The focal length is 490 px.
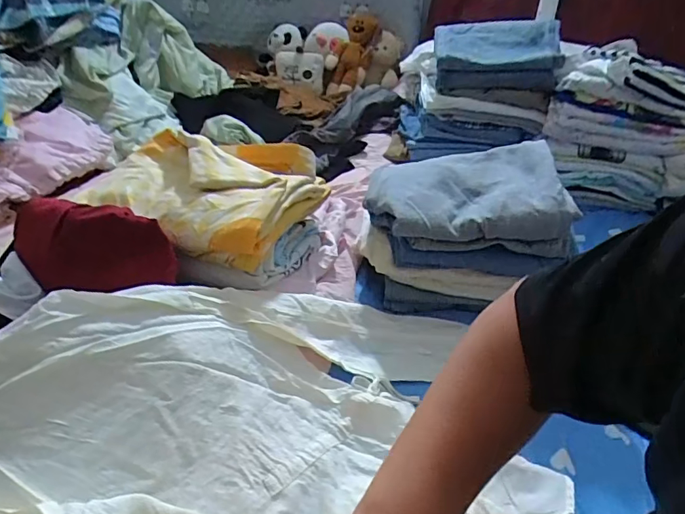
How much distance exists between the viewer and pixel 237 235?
23.84 inches

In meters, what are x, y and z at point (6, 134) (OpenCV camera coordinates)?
(-0.694, -0.253, 1.016)

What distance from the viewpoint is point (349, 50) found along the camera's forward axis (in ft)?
5.56

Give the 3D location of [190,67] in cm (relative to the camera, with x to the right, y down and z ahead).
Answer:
(-47.4, -59.0, 153.4)

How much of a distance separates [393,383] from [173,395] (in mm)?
273

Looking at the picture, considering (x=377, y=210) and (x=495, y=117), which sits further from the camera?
(x=495, y=117)

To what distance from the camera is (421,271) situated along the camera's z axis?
28.10 inches

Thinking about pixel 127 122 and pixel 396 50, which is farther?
pixel 396 50

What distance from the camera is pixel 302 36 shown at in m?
1.68

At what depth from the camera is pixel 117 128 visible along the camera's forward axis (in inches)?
50.13

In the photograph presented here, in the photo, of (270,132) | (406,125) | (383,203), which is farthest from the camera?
(270,132)

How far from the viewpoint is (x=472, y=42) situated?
3.430 ft

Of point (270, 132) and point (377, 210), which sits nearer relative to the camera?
point (377, 210)

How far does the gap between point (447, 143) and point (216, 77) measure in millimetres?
816

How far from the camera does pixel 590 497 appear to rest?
52.4cm

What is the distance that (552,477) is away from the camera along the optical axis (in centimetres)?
49.8

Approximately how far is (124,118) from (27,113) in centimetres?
21.8

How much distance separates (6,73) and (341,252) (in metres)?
0.88

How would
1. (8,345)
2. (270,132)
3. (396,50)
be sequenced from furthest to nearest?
(396,50)
(270,132)
(8,345)

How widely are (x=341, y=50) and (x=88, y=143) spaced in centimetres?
93.1

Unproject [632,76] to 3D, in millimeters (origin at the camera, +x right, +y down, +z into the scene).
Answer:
(543, -338, 923)

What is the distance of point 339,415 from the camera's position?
21.70 inches

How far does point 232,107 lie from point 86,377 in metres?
0.90
